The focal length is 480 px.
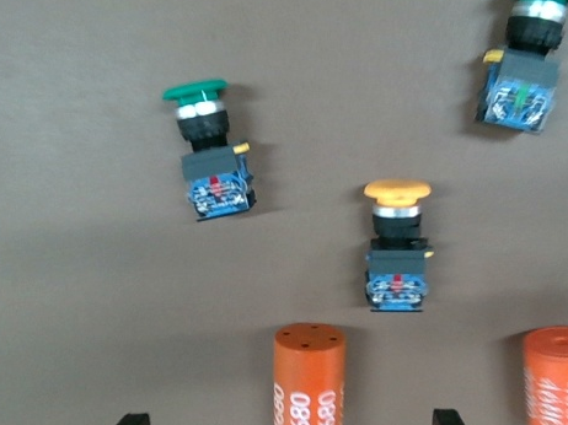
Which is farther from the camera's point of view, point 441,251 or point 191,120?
point 441,251

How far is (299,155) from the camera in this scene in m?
0.303

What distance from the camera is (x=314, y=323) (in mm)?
320

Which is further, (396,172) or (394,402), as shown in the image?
(394,402)

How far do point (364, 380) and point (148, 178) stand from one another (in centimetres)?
19.9

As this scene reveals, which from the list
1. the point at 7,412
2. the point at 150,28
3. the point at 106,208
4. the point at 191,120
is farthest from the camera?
the point at 7,412

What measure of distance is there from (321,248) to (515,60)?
0.158 m

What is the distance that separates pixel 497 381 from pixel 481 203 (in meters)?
0.126

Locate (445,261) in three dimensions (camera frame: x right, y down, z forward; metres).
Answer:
(0.106, 0.032, 0.303)

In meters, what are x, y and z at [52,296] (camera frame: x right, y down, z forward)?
(-0.158, 0.058, 0.336)

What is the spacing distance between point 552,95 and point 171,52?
0.732ft

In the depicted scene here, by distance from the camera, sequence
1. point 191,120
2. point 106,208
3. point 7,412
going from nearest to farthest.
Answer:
point 191,120 < point 106,208 < point 7,412

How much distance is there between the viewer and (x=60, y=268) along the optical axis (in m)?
0.332

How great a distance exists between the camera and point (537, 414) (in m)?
0.280

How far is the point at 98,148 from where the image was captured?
12.43 inches

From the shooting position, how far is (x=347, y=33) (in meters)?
0.288

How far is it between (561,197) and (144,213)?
0.268m

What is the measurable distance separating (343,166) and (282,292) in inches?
3.67

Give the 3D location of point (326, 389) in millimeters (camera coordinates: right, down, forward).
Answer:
(26, 108, 283)

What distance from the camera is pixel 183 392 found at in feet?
1.107

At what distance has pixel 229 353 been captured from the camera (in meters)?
0.329

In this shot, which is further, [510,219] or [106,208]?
[106,208]

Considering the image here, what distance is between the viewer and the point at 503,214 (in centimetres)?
29.4
